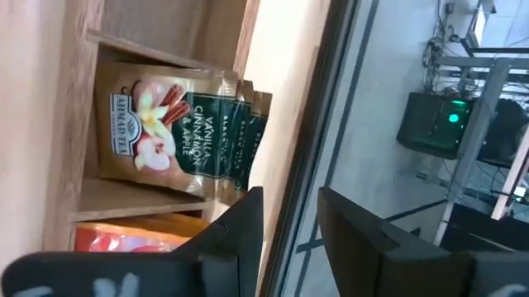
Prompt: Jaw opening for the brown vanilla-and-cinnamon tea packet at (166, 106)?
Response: 7.2 cm

